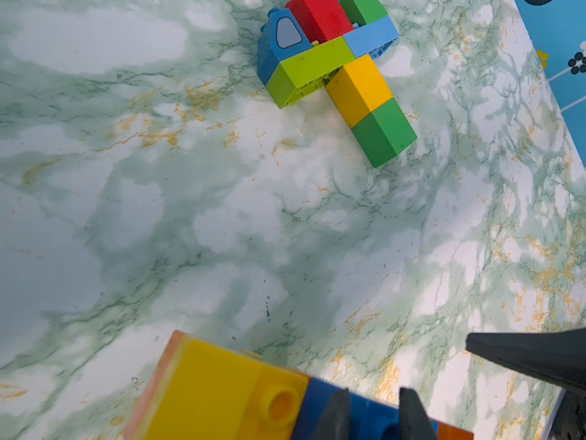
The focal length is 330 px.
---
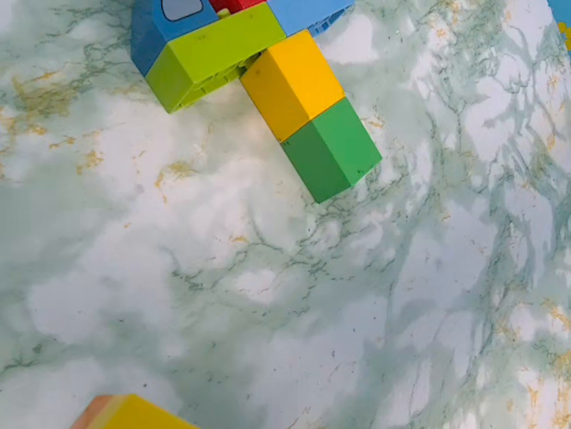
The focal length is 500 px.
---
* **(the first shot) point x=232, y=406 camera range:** 9 centimeters
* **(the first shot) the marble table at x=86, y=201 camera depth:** 20 centimeters
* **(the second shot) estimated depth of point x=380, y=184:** 33 centimeters
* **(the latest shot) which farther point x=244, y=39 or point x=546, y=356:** point x=546, y=356
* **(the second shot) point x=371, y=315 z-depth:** 29 centimeters
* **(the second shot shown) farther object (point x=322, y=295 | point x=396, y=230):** point x=396, y=230
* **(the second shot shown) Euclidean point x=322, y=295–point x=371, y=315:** 4 centimeters
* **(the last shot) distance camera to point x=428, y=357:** 31 centimeters
